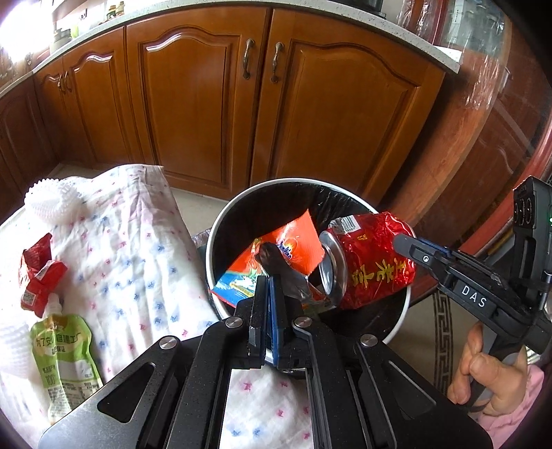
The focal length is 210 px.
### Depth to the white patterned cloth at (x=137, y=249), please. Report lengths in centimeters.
Approx. 18.2 centimeters

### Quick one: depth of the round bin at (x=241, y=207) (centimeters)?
Approx. 21.2 centimeters

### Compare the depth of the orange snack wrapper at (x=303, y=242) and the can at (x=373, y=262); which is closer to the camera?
The orange snack wrapper

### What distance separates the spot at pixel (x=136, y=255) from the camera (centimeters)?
Approx. 17.8 centimeters

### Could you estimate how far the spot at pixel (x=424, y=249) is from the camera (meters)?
Approx. 0.147 meters

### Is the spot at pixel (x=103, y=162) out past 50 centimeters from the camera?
Yes

